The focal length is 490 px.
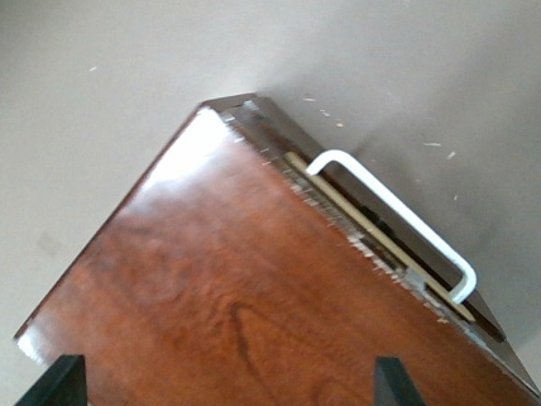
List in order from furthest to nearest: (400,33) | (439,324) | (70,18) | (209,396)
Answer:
1. (70,18)
2. (400,33)
3. (209,396)
4. (439,324)

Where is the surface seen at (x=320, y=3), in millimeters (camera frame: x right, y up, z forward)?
(52, 209, 505)

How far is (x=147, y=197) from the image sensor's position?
14.14 inches

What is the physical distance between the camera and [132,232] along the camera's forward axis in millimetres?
367

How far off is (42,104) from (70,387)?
0.51 m

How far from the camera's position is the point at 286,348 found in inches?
14.73

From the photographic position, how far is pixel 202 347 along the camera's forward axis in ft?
1.26

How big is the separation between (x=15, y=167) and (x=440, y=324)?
20.25 inches

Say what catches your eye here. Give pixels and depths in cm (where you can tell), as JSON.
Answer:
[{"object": "box", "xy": [259, 306], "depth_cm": 36.8}, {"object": "handle", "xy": [397, 211]}]

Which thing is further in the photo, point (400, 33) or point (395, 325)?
point (400, 33)

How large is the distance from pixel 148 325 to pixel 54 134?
1.013 feet

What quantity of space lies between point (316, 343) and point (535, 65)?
1.183 feet

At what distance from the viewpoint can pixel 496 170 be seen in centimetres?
52.3

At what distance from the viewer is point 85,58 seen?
1.808 feet

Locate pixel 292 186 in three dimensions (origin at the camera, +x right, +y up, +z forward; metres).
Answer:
(0.015, 0.012, 0.344)

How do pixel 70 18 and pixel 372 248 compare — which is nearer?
pixel 372 248

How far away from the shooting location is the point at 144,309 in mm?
382

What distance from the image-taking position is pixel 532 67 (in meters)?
0.49
